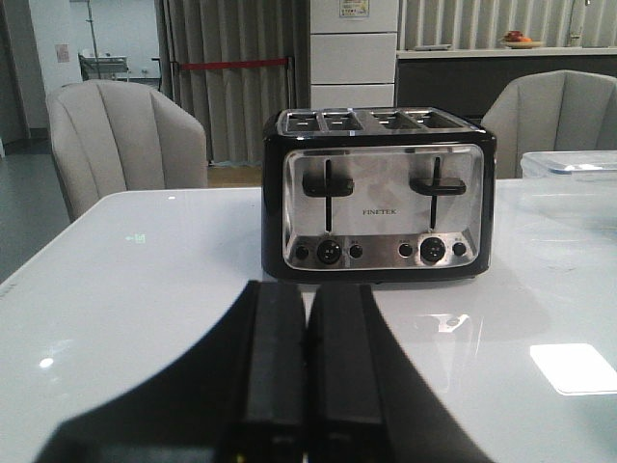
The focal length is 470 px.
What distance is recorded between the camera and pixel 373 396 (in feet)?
0.252

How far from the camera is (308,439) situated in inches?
2.82

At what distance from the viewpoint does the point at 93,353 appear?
428 mm

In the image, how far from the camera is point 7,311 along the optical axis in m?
0.501

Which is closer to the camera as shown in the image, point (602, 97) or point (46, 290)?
point (46, 290)

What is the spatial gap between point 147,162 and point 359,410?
163.1cm

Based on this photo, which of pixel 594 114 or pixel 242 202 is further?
pixel 594 114

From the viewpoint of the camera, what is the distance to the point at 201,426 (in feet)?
0.212

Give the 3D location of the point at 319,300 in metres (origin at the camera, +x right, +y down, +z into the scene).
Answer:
(0.002, 0.021, 0.109)

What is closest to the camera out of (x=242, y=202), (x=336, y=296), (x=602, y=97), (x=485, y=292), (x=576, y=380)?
(x=336, y=296)

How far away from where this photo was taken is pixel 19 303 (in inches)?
20.31

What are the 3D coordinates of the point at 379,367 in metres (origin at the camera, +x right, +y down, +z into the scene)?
(0.013, 0.028, 0.085)

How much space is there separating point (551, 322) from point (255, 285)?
43.8 cm

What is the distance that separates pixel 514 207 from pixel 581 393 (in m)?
0.453

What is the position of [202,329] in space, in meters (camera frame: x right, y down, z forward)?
(-0.104, 0.116, 0.462)

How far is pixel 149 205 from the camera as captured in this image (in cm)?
82.3

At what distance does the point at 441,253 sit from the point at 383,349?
0.444 metres

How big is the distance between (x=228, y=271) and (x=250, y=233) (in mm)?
125

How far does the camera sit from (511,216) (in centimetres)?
74.8

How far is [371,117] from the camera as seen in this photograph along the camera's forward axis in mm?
610

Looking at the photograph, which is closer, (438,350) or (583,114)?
(438,350)

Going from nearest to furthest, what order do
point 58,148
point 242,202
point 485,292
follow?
1. point 485,292
2. point 242,202
3. point 58,148

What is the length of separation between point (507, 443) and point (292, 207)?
0.939ft
